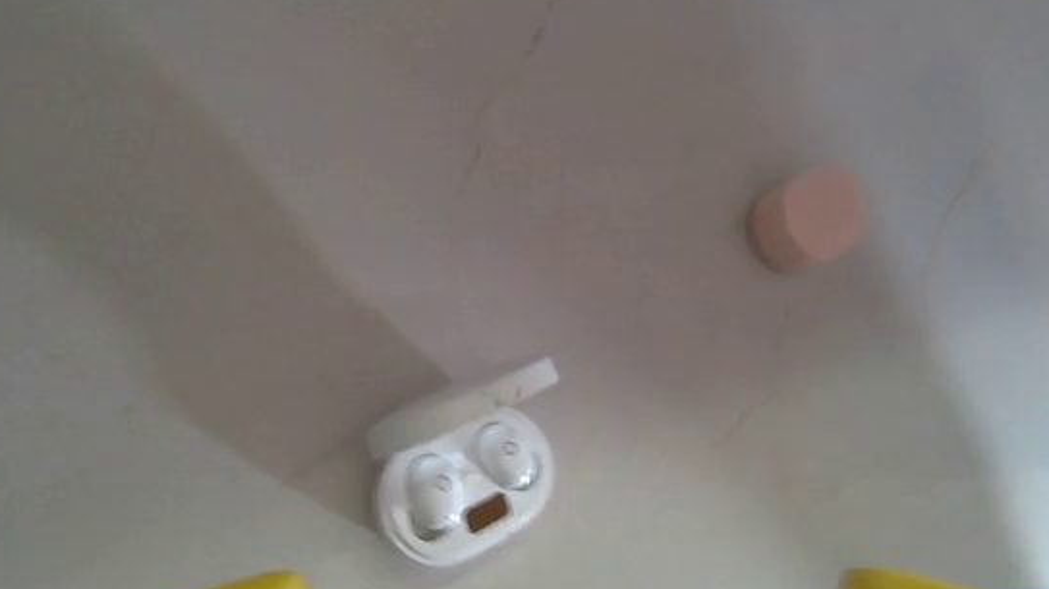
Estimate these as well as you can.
> Based on real dimensions, which is larger, the white charging case @ [468, 477] or the white earbud @ [437, 503]?
The white charging case.
> Going from the white earbud @ [437, 503] to the white charging case @ [468, 477], what are the camera-frame left/right, up/down and forward/back distances? Answer in inches.
Right by 0.3 inches; up by 0.2 inches; forward by 0.4 inches.
